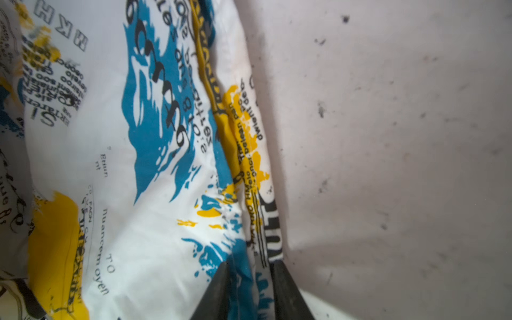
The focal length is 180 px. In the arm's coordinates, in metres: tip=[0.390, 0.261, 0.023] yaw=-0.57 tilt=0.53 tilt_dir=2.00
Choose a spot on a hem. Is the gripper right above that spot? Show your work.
Hem: pixel (260, 221)
Spot straight below the gripper: (249, 271)
Error right in the image ≈ 0.007 m
Error up in the image ≈ 0.028 m
Image right, in the arm's axes = (cos(yaw), sin(yaw)) = (cos(-0.57), sin(-0.57)) = (0.842, -0.540)
Image up, in the arm's axes = (-sin(yaw), cos(yaw)) = (0.540, 0.842)
Move = error right × image right + error up × image up = 0.007 × (0.842, -0.540) + 0.028 × (0.540, 0.842) = (0.021, 0.020) m
Target = tip + move = (0.390, 0.261) + (0.021, 0.020) = (0.411, 0.281) m
Distance to move = √(0.021² + 0.020²) = 0.029 m
Lined up (within 0.02 m)? 0.029 ≥ 0.02, so no
